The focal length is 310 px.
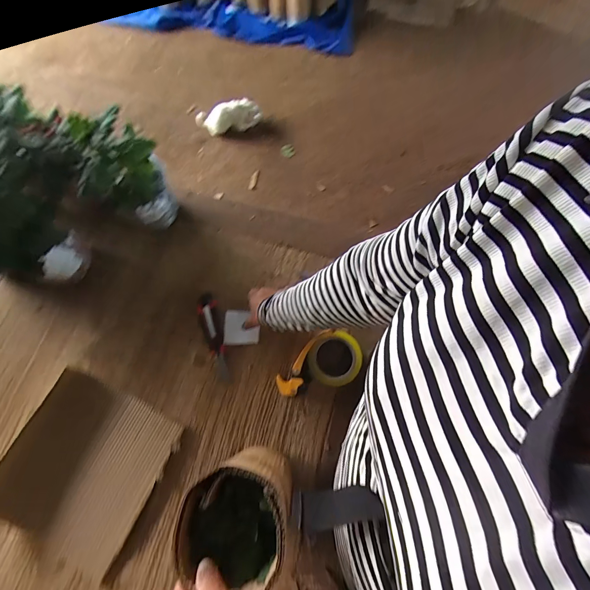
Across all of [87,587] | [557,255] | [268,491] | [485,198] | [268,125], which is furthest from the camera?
[268,125]

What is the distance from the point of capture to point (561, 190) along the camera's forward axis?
165 mm

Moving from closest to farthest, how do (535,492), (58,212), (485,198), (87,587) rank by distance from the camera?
(535,492)
(485,198)
(87,587)
(58,212)

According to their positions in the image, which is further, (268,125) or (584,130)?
(268,125)

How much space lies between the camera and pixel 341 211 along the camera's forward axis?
5.333ft

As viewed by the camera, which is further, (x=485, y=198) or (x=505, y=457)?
(x=485, y=198)

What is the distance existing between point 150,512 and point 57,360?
0.383 metres

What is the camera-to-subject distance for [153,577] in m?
0.555

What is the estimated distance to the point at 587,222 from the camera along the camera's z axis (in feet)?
0.506

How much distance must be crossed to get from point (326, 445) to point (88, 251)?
682mm

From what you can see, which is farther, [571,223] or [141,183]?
[141,183]

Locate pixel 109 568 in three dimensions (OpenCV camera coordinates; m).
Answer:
(-0.339, 0.500, 0.561)

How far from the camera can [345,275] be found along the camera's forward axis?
16.29 inches

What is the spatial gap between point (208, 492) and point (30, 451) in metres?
0.487

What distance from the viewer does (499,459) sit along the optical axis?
14.8cm

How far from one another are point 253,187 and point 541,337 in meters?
1.660

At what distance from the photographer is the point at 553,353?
14.8 cm

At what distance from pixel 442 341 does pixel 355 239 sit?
1.422 meters

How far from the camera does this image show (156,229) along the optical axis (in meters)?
0.728

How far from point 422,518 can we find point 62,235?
2.370ft

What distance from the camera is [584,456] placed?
126 millimetres

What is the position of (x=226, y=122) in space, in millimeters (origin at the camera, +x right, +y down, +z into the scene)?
(-353, -895, 1594)

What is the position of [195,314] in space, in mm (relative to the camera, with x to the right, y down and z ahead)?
(-224, 44, 690)
